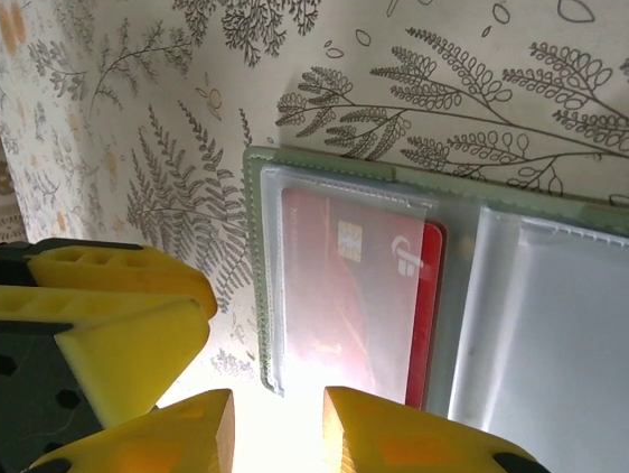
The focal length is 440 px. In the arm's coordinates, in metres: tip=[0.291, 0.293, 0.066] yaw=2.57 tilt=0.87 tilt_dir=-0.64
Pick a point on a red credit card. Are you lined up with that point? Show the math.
Red credit card: pixel (362, 263)
Spot straight below the gripper: (401, 330)
Offset right in the image ~ -0.015 m
Offset up in the image ~ 0.015 m
Image right, in the arm's axes = (cos(yaw), sin(yaw)) = (cos(2.57), sin(2.57)) = (-0.841, 0.541)
Image up, in the arm's axes = (-sin(yaw), cos(yaw)) = (-0.541, -0.841)
Move = offset right * image right + offset up * image up = -0.015 * (-0.841, 0.541) + 0.015 * (-0.541, -0.841) = (0.004, -0.021) m
New position = tip + move = (0.291, 0.293) + (0.004, -0.021) = (0.295, 0.272) m
Length of the move = sqrt(0.004**2 + (-0.021)**2) = 0.021 m
Lined up (within 0.02 m)? 0.021 >= 0.02, so no
